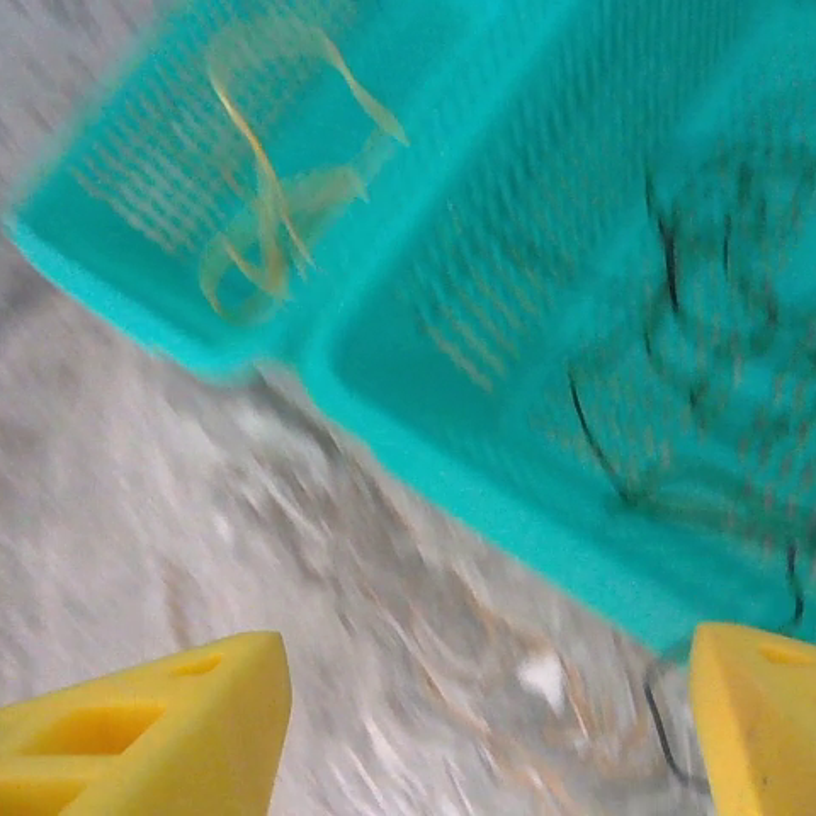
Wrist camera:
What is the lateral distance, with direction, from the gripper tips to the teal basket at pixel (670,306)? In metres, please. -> right by 0.090
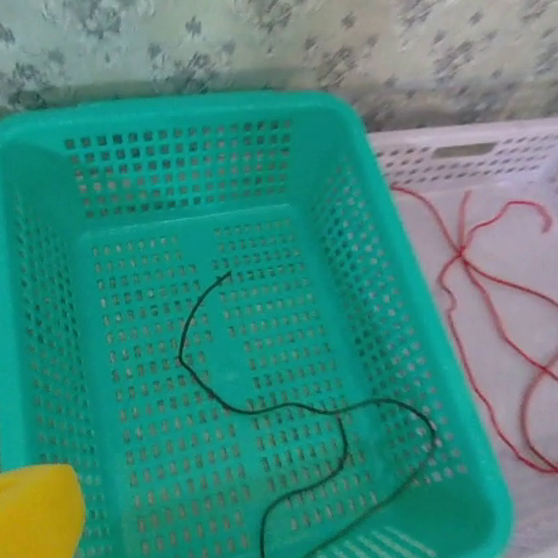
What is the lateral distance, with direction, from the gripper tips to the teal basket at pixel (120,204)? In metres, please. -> left by 0.181
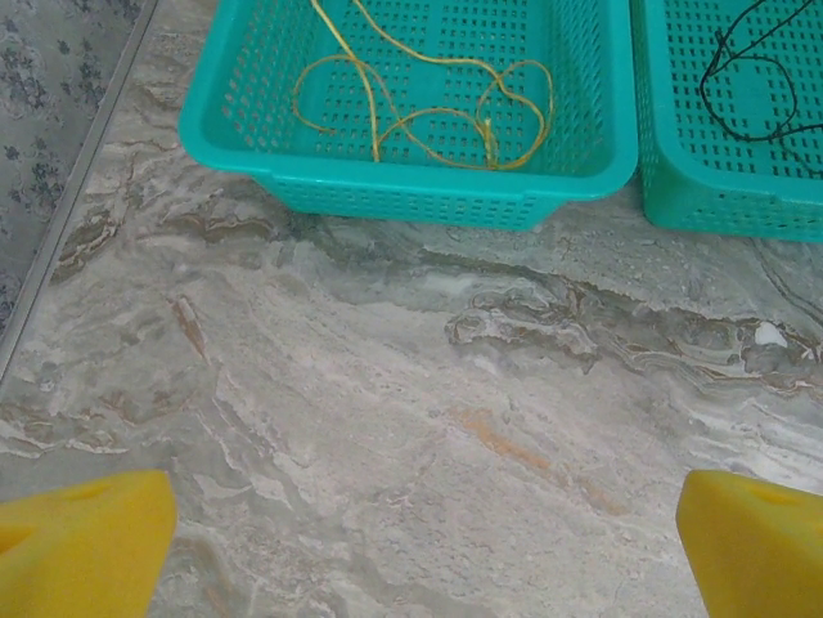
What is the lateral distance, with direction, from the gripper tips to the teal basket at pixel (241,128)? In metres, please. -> left by 0.121
